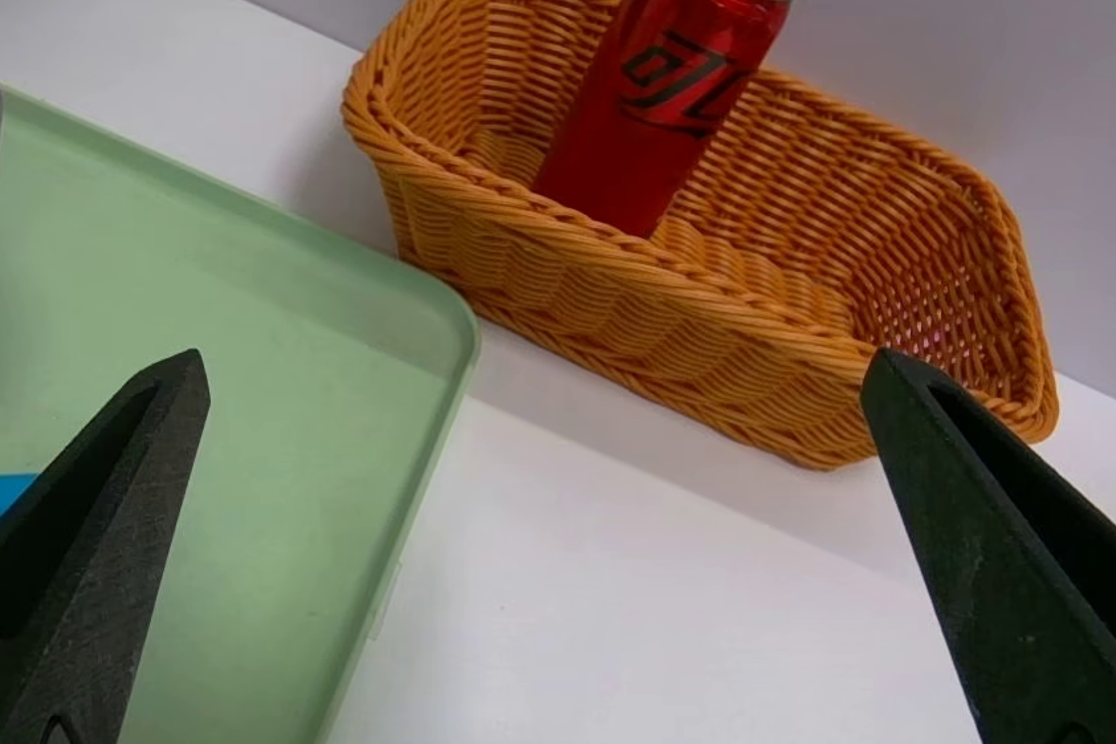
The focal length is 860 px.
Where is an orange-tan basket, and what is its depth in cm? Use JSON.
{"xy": [830, 251], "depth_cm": 45.3}
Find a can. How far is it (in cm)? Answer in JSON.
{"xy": [700, 15], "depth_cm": 28.7}
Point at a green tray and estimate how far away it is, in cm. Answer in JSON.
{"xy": [147, 264], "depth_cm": 34.3}
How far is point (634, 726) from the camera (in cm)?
28.7
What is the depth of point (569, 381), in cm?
37.8
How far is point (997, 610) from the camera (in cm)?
8.2
